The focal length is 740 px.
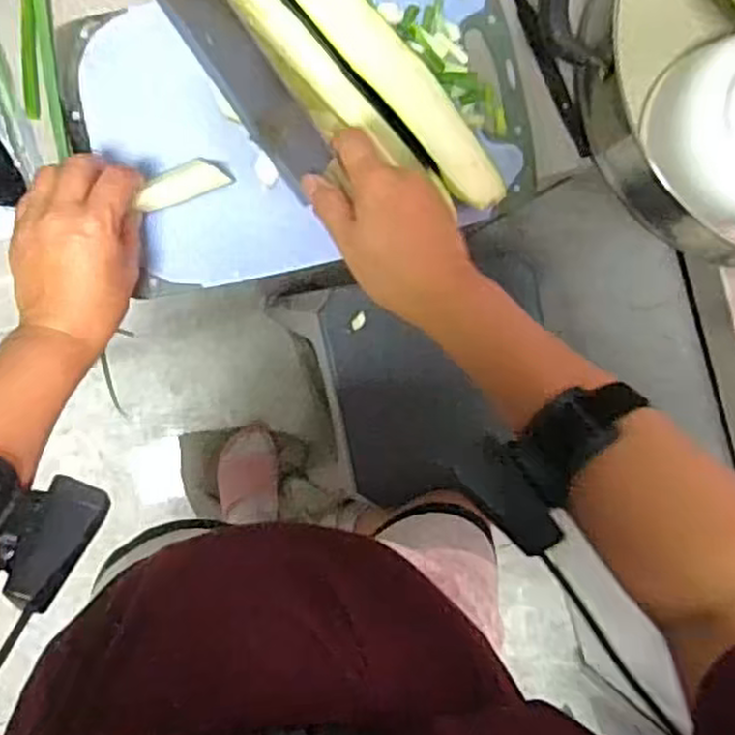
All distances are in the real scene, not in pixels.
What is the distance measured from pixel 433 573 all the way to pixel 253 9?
46.5 cm

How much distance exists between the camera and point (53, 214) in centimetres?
45.8

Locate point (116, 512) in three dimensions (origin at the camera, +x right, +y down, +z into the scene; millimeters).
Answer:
(-453, 261, 1309)

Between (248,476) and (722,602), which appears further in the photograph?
(248,476)

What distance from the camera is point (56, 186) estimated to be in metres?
0.473

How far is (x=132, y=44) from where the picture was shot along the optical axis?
0.549 metres

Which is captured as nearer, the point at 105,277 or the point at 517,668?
the point at 105,277

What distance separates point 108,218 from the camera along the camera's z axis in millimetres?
462

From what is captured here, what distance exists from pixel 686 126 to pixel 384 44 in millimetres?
238

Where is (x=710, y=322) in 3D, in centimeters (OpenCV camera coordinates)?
(31.1, -4.0, 68.1)

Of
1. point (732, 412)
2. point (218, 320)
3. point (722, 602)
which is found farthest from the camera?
point (218, 320)

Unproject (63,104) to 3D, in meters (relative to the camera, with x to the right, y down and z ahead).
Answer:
(-0.223, -0.192, 0.543)

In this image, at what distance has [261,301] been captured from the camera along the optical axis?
1.312 meters

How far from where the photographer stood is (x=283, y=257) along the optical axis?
0.570m

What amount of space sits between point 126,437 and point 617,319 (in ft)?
2.857

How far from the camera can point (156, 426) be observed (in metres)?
1.304

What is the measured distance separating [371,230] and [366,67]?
178 mm

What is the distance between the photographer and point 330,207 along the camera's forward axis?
0.454m

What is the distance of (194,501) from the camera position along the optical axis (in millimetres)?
1314

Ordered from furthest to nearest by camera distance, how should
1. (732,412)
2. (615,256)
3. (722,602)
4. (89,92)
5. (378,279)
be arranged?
(615,256) → (732,412) → (89,92) → (378,279) → (722,602)

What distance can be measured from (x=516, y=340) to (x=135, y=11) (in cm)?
37.8

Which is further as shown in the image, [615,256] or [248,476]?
[248,476]

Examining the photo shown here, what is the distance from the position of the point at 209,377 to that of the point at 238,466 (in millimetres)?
169
